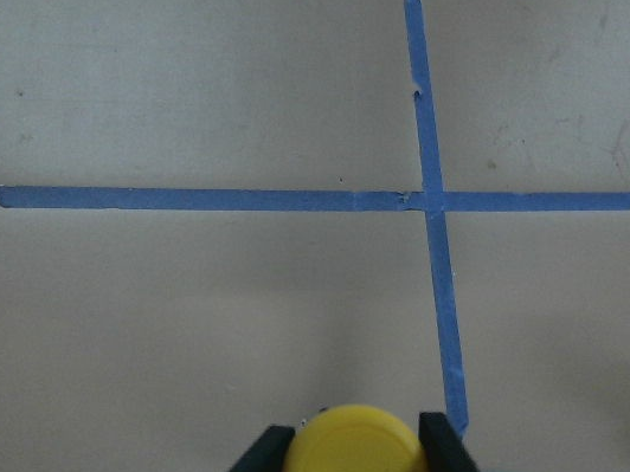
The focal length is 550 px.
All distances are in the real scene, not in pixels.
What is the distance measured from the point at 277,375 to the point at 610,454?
0.513 ft

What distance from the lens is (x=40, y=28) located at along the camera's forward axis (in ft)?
0.860

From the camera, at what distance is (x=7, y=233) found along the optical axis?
23.3 cm

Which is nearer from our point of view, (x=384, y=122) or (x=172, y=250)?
(x=172, y=250)

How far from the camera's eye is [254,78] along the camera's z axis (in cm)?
27.3

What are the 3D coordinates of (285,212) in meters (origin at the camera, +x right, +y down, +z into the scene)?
(-0.014, -0.011, 0.256)

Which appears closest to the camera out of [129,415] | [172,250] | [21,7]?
[129,415]

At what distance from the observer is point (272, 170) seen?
26.1 cm

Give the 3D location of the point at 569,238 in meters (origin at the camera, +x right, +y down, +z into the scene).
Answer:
(0.127, 0.001, 0.276)

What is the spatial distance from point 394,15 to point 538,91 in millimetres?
87

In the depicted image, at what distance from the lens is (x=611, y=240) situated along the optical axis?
28.0cm

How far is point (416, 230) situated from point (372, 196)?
26mm

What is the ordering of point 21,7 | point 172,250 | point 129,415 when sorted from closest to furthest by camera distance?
point 129,415 < point 172,250 < point 21,7

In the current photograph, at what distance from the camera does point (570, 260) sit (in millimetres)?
273

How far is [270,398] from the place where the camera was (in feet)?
0.761

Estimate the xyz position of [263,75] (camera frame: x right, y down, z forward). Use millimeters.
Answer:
(-25, -79, 274)

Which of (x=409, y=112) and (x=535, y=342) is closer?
(x=535, y=342)

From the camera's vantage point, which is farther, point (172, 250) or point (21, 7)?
point (21, 7)

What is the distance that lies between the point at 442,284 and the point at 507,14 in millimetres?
160

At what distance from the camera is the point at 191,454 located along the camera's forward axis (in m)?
0.221

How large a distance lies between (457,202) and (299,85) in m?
0.097

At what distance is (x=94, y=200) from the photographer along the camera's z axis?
0.243 meters

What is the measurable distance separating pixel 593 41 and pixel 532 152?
0.275ft
